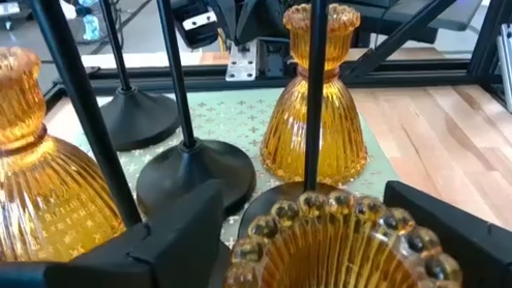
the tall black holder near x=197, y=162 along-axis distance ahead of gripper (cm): 8.2
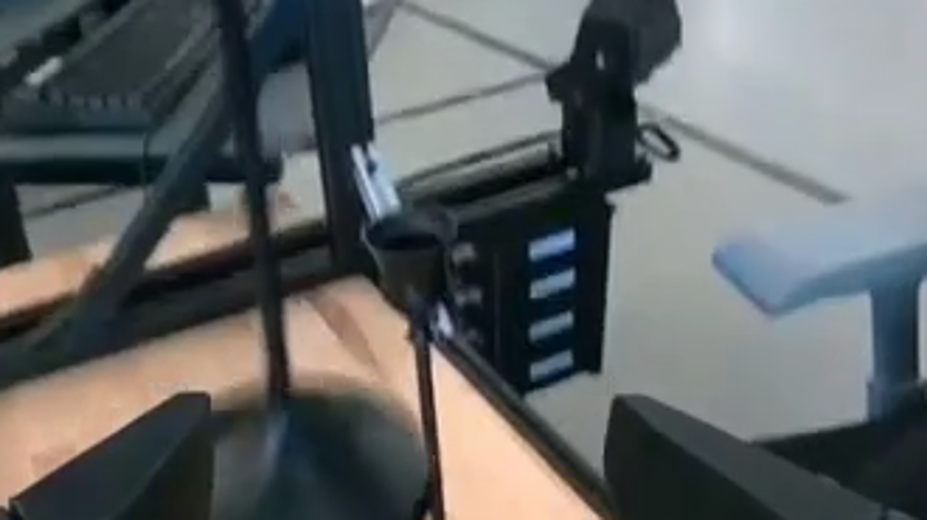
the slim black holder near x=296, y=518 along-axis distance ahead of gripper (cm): 29.1
